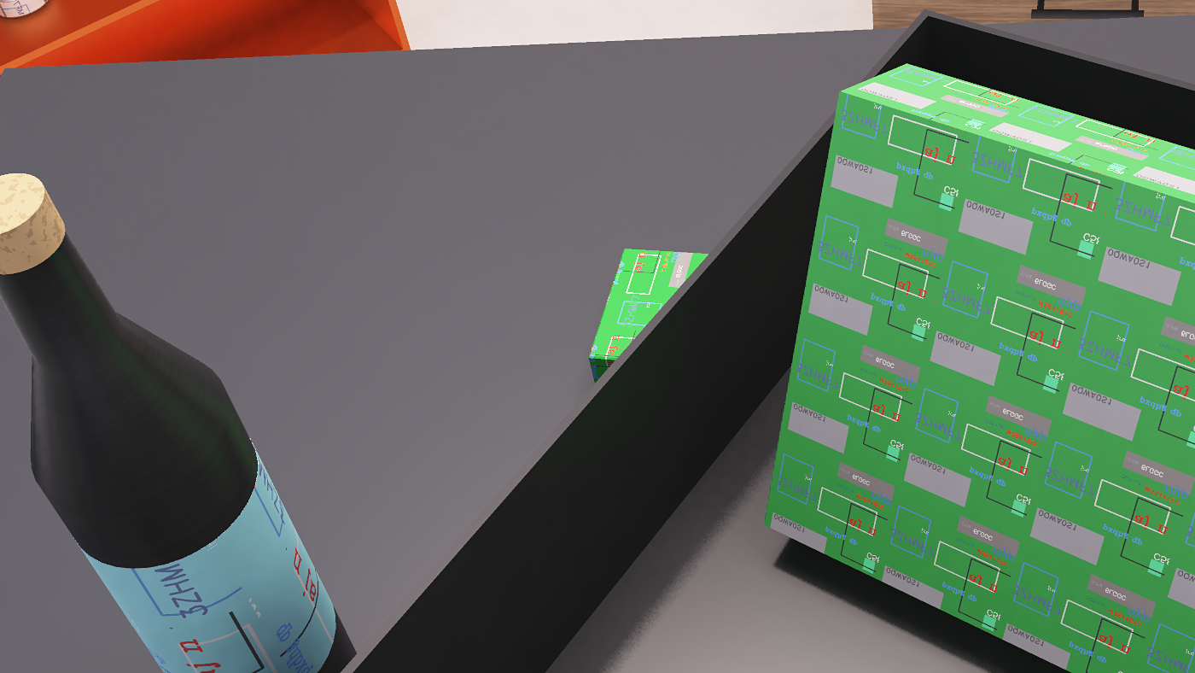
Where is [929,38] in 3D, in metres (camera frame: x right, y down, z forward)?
(0.165, -0.148, 0.818)

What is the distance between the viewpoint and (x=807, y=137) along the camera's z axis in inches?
37.26

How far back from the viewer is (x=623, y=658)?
726 millimetres

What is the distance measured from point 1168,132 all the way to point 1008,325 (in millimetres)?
198

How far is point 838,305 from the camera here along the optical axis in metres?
0.673

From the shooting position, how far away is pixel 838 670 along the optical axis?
70.5 centimetres

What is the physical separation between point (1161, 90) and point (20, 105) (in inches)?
28.65

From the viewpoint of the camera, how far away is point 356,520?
2.654 ft

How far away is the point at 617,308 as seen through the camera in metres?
0.838

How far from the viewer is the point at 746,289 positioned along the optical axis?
0.754 m

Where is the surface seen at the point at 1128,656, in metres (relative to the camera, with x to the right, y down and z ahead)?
(0.207, 0.125, 0.643)

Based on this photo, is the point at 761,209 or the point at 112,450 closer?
the point at 112,450

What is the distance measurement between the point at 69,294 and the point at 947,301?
12.83 inches

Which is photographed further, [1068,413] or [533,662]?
[533,662]

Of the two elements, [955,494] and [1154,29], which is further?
[1154,29]

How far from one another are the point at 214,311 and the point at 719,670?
0.378 metres

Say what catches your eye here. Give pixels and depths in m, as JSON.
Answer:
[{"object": "bottle", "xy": [156, 471], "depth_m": 0.588}]

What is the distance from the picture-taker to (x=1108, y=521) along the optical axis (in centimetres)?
62.9
